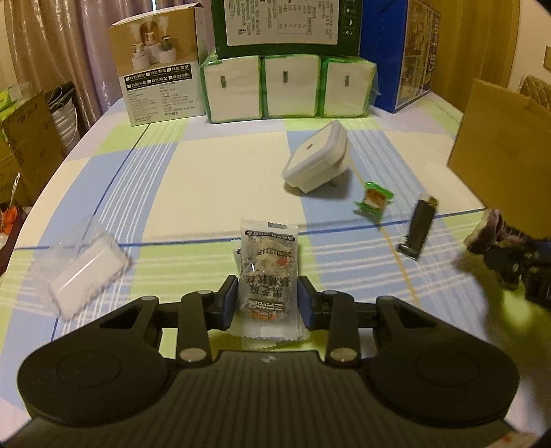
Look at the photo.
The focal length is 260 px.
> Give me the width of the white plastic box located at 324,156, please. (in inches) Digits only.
2.7
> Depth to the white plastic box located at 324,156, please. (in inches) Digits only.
8.0
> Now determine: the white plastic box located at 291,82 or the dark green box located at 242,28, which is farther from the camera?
white plastic box
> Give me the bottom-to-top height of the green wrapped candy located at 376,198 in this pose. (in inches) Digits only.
0.6
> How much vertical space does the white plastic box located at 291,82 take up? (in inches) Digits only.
3.6
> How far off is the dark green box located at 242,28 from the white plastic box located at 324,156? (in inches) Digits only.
8.6
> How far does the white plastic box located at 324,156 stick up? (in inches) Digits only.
2.3
